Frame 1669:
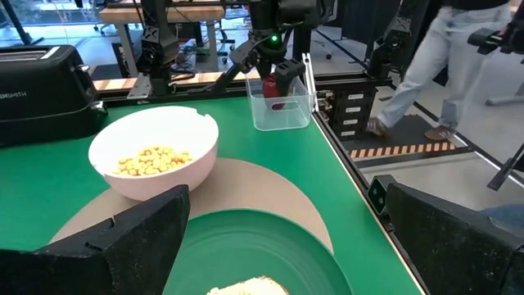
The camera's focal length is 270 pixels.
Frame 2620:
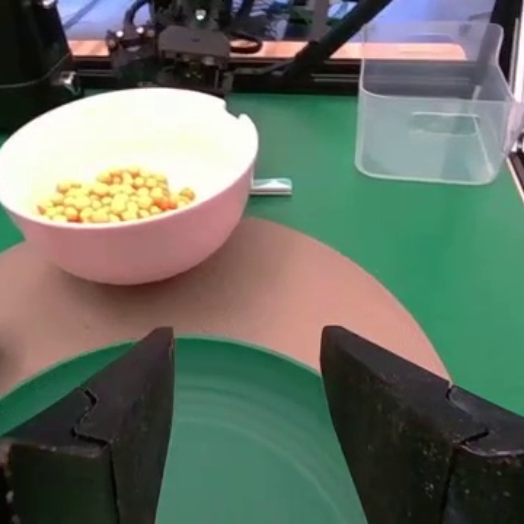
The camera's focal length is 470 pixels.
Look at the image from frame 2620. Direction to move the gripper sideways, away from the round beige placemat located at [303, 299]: left.
